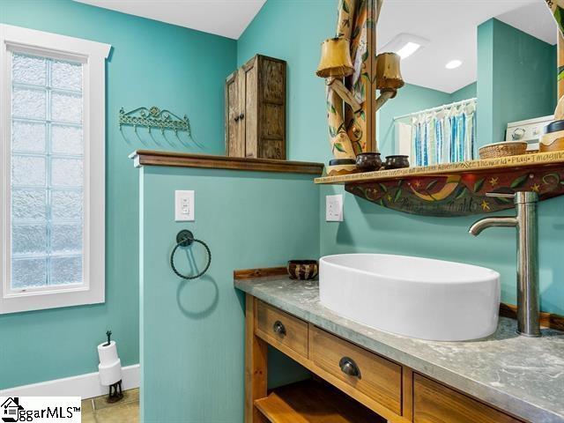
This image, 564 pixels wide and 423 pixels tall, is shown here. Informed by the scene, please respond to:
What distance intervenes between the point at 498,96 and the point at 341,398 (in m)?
1.26

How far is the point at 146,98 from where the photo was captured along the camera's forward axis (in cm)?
245

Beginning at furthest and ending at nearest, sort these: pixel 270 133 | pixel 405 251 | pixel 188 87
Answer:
1. pixel 188 87
2. pixel 270 133
3. pixel 405 251

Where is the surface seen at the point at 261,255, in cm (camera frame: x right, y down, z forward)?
(-9, 20, 157)

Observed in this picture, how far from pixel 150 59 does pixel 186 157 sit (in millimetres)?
1511

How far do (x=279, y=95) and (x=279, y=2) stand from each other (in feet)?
1.94

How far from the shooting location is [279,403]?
144 centimetres

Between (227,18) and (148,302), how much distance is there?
2.10m

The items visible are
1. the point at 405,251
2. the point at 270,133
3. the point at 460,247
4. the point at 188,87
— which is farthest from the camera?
the point at 188,87

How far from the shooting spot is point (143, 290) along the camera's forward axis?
4.37 ft

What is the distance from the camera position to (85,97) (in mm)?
2279

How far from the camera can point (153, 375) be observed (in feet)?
4.42

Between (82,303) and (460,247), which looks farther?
(82,303)

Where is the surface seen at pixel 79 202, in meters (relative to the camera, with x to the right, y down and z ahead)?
(-1.35, -0.06, 2.29)

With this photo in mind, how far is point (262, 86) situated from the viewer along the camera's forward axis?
203 centimetres

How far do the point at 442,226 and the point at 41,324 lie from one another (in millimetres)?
2379

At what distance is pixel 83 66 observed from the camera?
2.29m

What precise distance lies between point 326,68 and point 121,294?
6.59 feet

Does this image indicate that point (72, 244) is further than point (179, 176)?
Yes

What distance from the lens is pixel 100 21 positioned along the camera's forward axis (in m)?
2.31

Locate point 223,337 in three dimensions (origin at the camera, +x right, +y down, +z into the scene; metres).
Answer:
(-0.25, 0.55, 1.49)

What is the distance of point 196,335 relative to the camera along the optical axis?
143cm

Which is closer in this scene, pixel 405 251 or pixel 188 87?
pixel 405 251
